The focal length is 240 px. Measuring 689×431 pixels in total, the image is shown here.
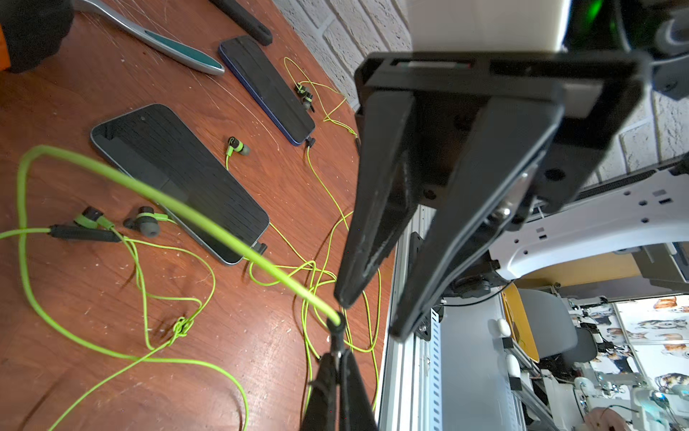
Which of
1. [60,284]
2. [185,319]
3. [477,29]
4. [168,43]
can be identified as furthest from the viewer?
[168,43]

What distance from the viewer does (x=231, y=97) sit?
29.2cm

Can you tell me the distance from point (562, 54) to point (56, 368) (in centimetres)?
27.3

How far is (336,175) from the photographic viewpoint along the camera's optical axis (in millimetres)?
386

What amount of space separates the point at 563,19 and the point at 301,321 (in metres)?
0.267

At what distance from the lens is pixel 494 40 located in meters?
0.080

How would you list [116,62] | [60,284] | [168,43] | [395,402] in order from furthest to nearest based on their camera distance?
[395,402]
[168,43]
[116,62]
[60,284]

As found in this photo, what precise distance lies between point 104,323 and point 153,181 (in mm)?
102

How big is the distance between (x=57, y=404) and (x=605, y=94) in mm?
280

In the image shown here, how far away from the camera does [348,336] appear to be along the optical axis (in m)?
0.302

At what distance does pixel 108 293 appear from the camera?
166 mm

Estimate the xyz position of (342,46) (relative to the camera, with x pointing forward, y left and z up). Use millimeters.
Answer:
(487, -6, 333)

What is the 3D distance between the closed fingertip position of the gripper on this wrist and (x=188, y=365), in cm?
15.4

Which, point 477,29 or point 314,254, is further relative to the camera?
point 314,254

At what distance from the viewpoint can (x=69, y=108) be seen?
0.602ft

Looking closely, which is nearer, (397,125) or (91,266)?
(397,125)

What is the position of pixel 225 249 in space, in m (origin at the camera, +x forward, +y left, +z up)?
(0.224, 0.106, -0.024)

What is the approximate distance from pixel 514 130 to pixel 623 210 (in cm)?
33.5

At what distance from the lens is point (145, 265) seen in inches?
7.29

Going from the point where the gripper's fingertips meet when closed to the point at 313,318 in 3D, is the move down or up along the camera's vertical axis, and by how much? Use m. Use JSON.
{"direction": "down", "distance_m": 0.052}

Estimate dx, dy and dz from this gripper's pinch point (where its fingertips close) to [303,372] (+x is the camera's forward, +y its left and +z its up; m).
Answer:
(0.150, 0.037, -0.093)

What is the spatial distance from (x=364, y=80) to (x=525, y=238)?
1.111ft

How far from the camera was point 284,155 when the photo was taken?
0.323m

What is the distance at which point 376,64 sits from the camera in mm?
106

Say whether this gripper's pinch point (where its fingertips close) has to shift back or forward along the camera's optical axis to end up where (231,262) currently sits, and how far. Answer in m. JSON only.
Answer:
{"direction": "forward", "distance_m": 0.128}

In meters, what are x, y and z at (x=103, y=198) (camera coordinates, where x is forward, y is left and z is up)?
(0.181, 0.178, 0.017)

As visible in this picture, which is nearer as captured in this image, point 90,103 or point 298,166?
point 90,103
